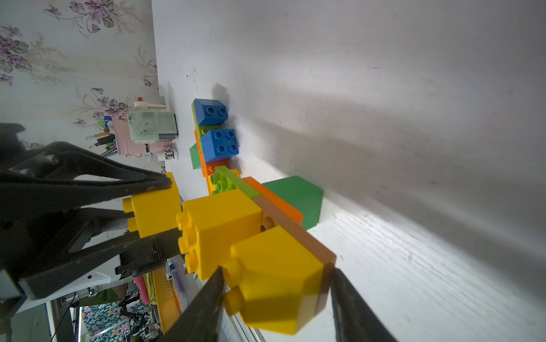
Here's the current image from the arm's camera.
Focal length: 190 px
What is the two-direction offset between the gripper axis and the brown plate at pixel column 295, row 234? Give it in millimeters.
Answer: Right 10 mm, then up 23 mm.
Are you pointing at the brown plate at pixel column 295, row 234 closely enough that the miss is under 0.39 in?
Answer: No.
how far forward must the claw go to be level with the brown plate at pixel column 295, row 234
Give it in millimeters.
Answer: About 5 mm.
